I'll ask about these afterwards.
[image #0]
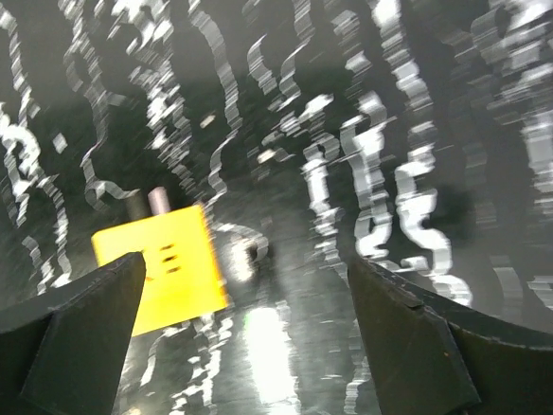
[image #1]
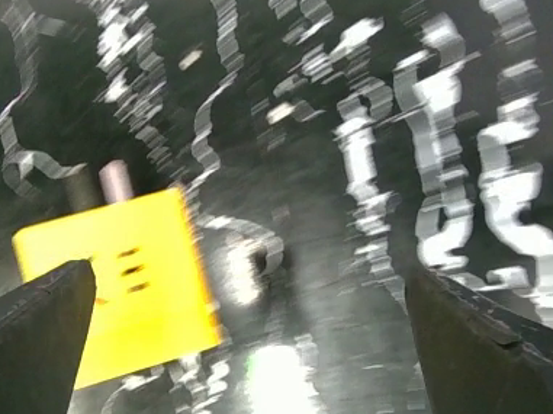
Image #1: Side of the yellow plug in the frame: left.
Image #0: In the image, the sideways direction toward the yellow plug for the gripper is left.
